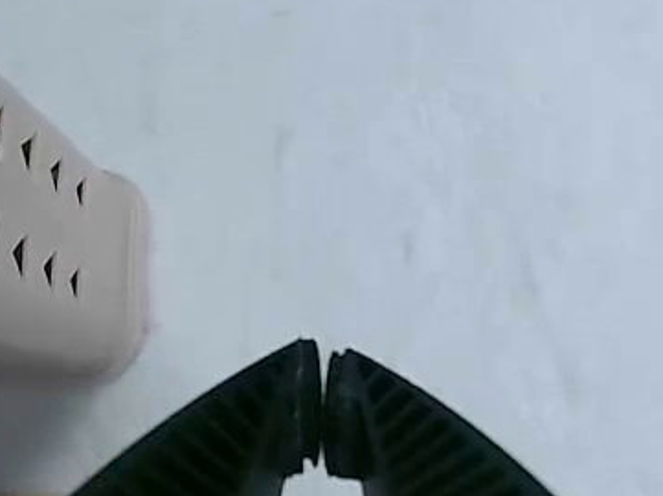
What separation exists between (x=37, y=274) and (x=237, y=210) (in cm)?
8.0

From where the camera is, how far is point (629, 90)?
0.28 metres

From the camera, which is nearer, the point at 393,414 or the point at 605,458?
the point at 393,414

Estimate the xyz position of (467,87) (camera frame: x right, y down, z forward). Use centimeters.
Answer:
(4.7, -5.6, 28.7)

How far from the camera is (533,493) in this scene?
97mm

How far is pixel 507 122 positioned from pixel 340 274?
0.08 meters

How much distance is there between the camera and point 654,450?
0.811 feet

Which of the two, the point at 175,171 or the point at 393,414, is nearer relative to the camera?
the point at 393,414

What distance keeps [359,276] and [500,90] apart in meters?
0.08

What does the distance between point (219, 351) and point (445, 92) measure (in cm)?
11.8

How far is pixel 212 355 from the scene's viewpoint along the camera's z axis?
277 mm

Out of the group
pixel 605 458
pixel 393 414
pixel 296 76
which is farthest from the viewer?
pixel 296 76

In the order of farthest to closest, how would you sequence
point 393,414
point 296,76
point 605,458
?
point 296,76
point 605,458
point 393,414

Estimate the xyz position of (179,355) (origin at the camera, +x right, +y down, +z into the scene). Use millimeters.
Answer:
(-51, 36, 278)

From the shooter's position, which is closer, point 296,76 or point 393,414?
point 393,414

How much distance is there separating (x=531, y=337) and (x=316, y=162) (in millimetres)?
94

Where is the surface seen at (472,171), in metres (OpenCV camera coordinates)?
(0.048, -0.026, 0.279)

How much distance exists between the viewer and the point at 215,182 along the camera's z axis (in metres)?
0.29

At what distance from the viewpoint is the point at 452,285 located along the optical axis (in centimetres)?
27.0

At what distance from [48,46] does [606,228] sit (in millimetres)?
213

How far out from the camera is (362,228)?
280 millimetres

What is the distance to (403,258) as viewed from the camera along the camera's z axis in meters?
0.28

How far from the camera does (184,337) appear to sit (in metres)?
0.28
